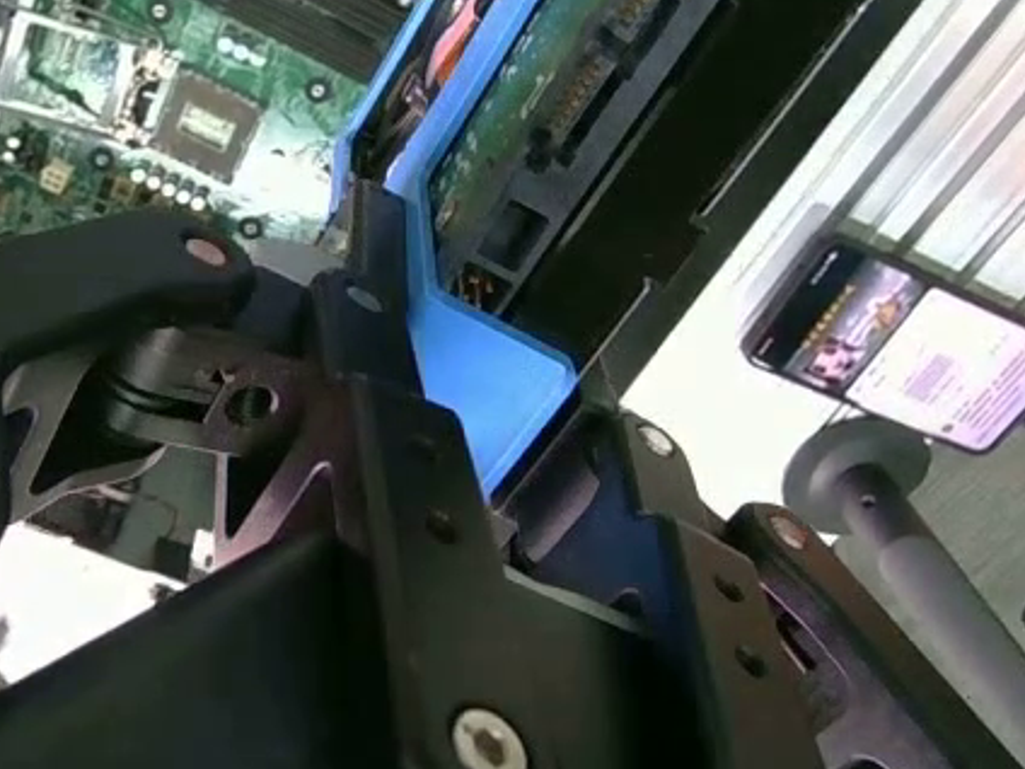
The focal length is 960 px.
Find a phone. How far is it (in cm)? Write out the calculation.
Position in the image: (907, 337)
Endpoints: (881, 418), (940, 280)
Apparent span = √((940 - 881)² + (418 - 280)²) = 150 px
Real span ≈ 8.1 cm
Distance = focal length × real span / apparent span = 960 × 8.1 / 150 = 51.8 cm
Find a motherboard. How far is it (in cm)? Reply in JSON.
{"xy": [172, 83], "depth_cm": 42.2}
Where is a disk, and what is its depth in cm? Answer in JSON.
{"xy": [581, 37], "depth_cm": 12.8}
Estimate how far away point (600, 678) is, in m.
0.08
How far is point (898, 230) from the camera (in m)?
0.47
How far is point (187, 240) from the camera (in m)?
0.11
